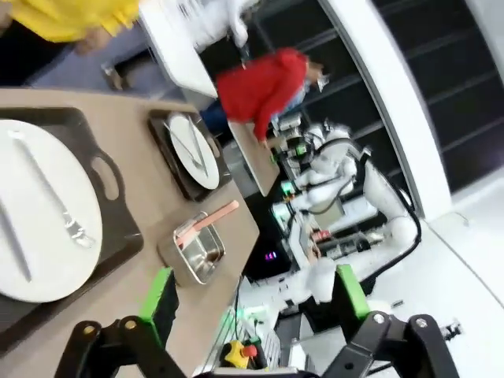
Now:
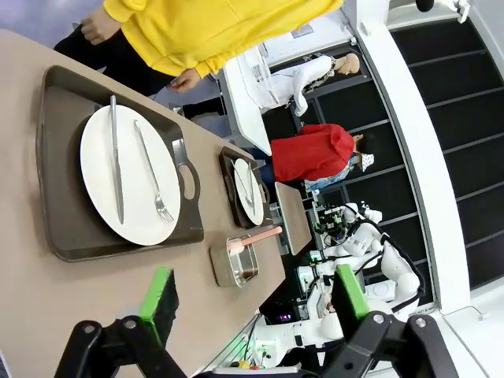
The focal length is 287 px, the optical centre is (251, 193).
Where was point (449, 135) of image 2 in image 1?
[404, 43]
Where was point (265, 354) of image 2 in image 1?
[257, 321]
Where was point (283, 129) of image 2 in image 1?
[228, 61]
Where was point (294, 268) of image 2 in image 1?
[268, 209]
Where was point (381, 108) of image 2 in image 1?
[328, 23]
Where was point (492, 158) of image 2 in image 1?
[453, 62]
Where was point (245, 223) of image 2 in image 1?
[196, 193]
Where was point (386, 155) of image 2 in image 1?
[341, 70]
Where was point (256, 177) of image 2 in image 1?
[201, 130]
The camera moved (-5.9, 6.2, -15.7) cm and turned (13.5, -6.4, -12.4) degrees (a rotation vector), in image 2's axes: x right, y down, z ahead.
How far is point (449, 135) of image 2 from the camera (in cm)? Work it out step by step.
In image 1: (404, 43)
Lens distortion: too large to triangulate
Depth by eye ≈ 392.1 cm
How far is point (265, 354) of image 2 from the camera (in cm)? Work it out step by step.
In image 1: (257, 321)
Lens distortion: too large to triangulate
Depth by eye ≈ 104.6 cm
